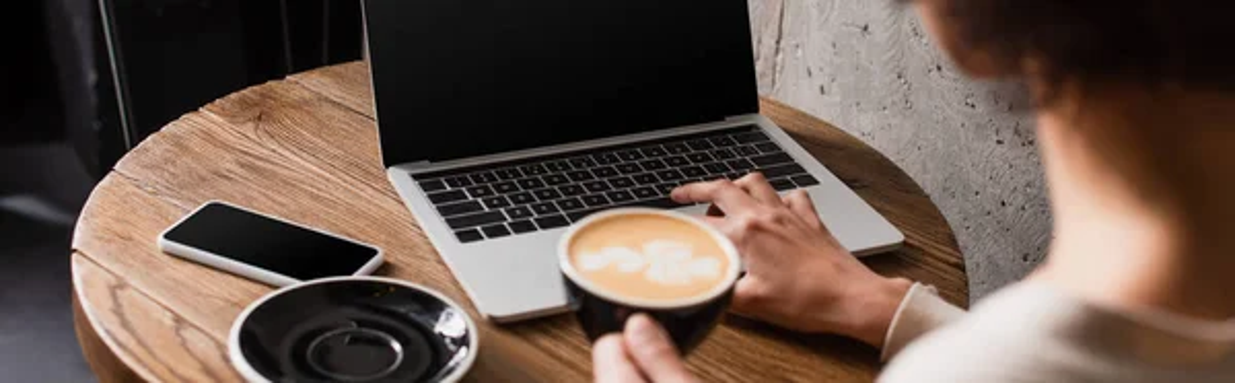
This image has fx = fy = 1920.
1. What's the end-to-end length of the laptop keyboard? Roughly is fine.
25 cm
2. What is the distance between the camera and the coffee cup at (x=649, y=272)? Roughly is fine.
103 cm
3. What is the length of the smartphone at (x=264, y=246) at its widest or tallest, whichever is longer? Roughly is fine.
13 cm
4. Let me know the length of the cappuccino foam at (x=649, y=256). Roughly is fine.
9 cm
